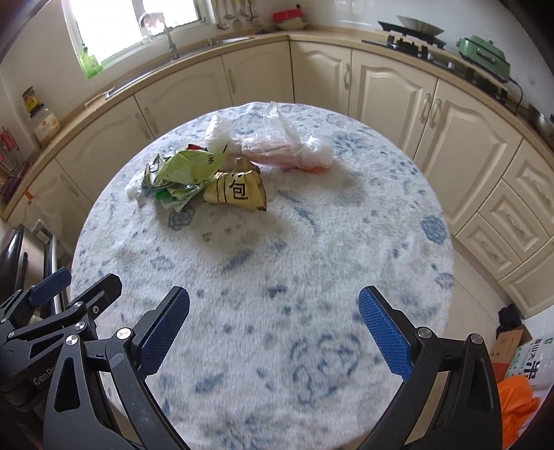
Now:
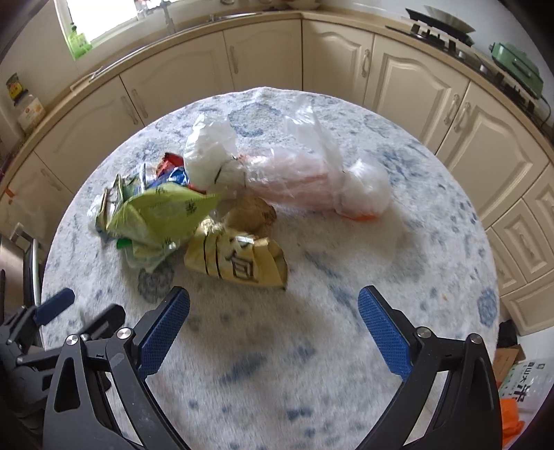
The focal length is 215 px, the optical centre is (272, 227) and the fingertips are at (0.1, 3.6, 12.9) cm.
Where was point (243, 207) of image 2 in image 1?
[240, 165]
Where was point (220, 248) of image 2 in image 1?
[226, 181]
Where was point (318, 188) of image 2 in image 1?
[284, 152]
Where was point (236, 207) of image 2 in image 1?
[236, 167]
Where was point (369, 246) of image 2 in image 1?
[321, 186]
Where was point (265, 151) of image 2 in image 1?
[252, 135]
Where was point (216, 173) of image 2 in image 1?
[224, 147]
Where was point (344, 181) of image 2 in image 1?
[300, 148]
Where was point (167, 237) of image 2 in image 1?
[196, 178]
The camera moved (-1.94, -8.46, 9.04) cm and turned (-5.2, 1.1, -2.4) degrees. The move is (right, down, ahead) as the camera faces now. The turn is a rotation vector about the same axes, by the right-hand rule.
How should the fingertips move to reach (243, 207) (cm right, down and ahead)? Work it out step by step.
Match in image 1: (240, 165)
Lens distortion: small
Corrected for the turn = (240, 165) rotated by (5.2, -1.1, 2.4) degrees = (238, 142)
Parallax in y = 142 - 207 = -65 px
Pixels from centre = 142 - 227 = -85 px
Depth = (focal length * move down - pixels from centre * move ahead) / parallax = (215 * (-8.46) - (-85) * 9.04) / (-65) = (-1818.9 - (-768.4)) / (-65) = -1050.5 / (-65) = 16.2 cm
Right of the camera = (x - centre x) * depth / focal length = (243 - 272) * 16.2 / 215 = -2.2 cm
Down from the camera = (y - centre y) * depth / focal length = (207 - 227) * 16.2 / 215 = -1.5 cm
From the fingertips = (right, down, depth) - fingertips = (-2.2, -1.5, 16.2) - (0.1, 3.6, 12.9) = (-2.3, -5.1, 3.3) cm
Between the fingers? no
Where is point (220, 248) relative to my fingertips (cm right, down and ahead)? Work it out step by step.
Match in image 1: (226, 181)
Lens distortion: small
Corrected for the turn = (226, 181) rotated by (5.2, -1.1, 2.4) degrees = (223, 158)
Parallax in y = 158 - 248 = -90 px
Pixels from centre = 158 - 227 = -69 px
Depth = (focal length * move down - pixels from centre * move ahead) / parallax = (215 * (-8.46) - (-69) * 9.04) / (-90) = (-1818.9 - (-623.76)) / (-90) = -1195.14 / (-90) = 13.3 cm
Right of the camera = (x - centre x) * depth / focal length = (220 - 272) * 13.3 / 215 = -3.2 cm
Down from the camera = (y - centre y) * depth / focal length = (248 - 227) * 13.3 / 215 = 1.3 cm
From the fingertips = (right, down, depth) - fingertips = (-3.2, 1.3, 13.3) - (0.1, 3.6, 12.9) = (-3.3, -2.3, 0.4) cm
Between the fingers? no
